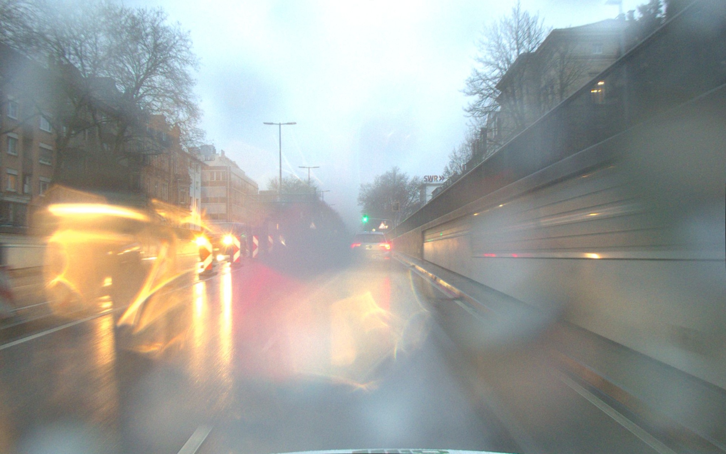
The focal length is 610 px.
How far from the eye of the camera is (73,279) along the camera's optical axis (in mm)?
10019

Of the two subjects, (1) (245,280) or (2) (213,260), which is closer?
(2) (213,260)

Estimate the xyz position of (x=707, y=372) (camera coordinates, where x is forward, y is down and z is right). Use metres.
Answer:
(5.32, 1.24, 2.95)

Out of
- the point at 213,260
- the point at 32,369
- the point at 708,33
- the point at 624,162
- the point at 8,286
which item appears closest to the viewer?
the point at 708,33

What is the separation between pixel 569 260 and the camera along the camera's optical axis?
28.7 ft

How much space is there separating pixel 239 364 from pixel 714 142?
2111 centimetres

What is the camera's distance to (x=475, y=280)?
16027mm

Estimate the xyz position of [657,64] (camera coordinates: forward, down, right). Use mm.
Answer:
(6766, -1674, 3197)

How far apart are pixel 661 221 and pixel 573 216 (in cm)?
251

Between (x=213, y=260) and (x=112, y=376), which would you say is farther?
(x=213, y=260)

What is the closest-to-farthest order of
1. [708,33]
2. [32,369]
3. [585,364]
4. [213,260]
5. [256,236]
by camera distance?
1. [708,33]
2. [585,364]
3. [32,369]
4. [213,260]
5. [256,236]

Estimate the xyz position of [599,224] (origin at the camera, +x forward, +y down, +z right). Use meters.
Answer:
(7.80, 0.02, 2.95)

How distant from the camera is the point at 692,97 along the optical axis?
19.7 feet

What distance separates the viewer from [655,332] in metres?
6.26

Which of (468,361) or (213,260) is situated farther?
(213,260)

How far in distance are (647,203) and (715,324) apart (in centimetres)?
161

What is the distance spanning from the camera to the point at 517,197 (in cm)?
1172

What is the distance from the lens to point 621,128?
7691 mm

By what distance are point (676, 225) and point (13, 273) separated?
27.3 ft

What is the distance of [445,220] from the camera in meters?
20.3

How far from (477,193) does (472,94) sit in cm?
2537

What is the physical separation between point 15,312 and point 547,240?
7885 mm

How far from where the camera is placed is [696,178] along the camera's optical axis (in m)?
5.55
